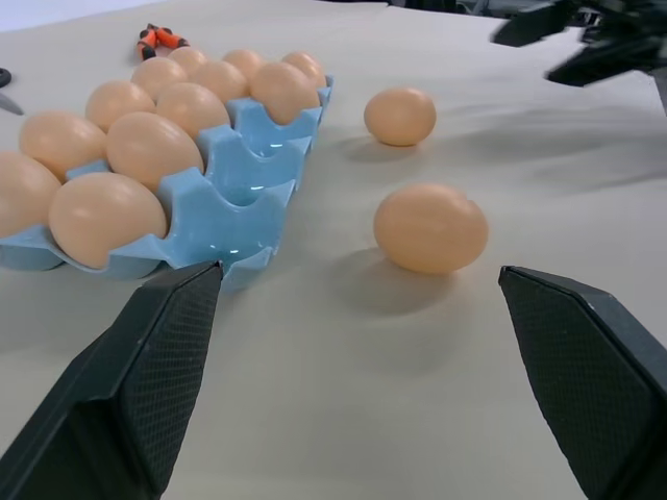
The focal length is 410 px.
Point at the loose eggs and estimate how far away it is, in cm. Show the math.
Location: (429, 227)
Edge pixels: (373, 229), (488, 229)
Apparent span = 488 - 373 = 115 px
Real span ≈ 5.0 cm
Distance from the camera = focal length * real span / apparent span = 410 * 5.0 / 115 = 17.8 cm
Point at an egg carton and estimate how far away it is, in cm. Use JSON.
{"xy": [225, 214], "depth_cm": 18.8}
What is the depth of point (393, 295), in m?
0.18
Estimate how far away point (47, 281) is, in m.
0.20
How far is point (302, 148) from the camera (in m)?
0.22
